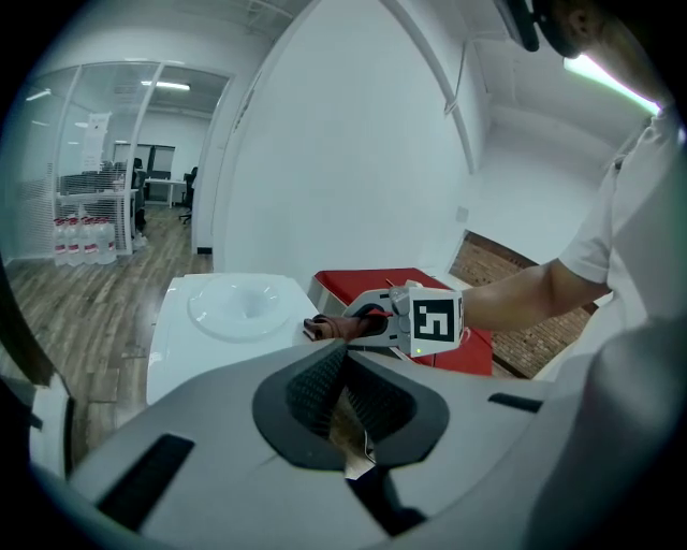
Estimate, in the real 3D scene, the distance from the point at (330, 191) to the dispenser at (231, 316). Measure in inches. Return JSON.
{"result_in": 20.8}
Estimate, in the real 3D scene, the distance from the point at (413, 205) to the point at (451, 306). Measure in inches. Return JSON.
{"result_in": 40.1}
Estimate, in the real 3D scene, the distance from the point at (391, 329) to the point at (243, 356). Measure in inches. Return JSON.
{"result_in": 8.7}
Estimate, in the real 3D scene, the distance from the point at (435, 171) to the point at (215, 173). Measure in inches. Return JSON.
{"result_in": 88.7}
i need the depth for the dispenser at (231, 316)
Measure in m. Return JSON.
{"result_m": 0.225}
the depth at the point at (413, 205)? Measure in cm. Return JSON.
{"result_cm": 100.3}
